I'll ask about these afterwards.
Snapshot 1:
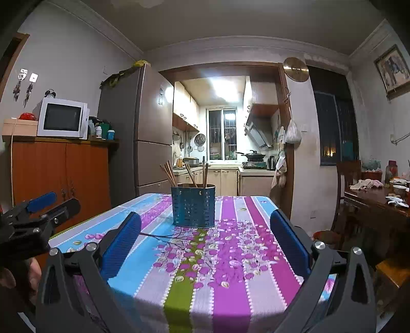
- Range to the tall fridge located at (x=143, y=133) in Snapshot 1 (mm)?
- About 1153 millimeters.
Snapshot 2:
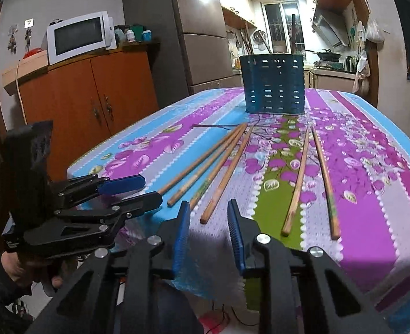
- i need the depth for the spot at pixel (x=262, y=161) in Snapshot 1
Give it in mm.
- About 2452 millimeters.
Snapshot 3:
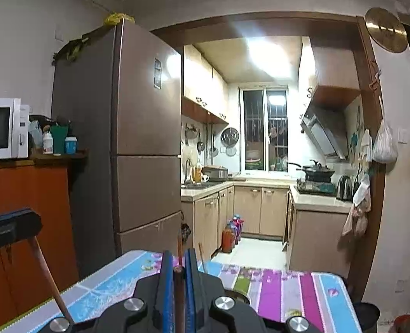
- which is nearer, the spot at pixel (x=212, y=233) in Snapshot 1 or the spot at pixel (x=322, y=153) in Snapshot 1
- The spot at pixel (x=212, y=233) in Snapshot 1.
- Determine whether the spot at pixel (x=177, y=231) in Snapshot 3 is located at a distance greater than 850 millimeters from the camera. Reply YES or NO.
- YES.
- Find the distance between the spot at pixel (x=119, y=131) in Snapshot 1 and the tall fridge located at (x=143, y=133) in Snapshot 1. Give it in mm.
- About 244 millimeters.
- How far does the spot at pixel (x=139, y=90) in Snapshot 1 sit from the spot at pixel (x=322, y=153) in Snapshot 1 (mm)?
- About 2007 millimeters.
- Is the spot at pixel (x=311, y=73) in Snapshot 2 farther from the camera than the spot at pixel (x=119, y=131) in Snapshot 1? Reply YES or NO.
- YES.
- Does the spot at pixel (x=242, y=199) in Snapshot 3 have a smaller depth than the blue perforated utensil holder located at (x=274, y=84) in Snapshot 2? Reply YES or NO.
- NO.
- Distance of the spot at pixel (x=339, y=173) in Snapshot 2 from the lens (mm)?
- About 167 millimeters.
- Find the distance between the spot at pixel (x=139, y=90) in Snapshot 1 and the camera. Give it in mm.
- About 1084 millimeters.
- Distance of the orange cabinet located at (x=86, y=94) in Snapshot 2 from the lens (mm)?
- About 692 millimeters.
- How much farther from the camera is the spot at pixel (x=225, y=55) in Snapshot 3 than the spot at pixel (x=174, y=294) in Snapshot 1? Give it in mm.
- 2443 millimeters.
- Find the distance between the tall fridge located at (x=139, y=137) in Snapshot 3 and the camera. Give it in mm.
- About 1111 millimeters.
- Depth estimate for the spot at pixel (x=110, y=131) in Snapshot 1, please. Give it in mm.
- About 1049 millimeters.
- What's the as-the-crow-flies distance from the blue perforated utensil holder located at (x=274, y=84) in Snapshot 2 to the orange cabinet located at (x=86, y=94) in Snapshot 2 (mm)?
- About 849 millimeters.
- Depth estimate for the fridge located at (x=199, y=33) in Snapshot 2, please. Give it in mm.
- About 923 millimeters.
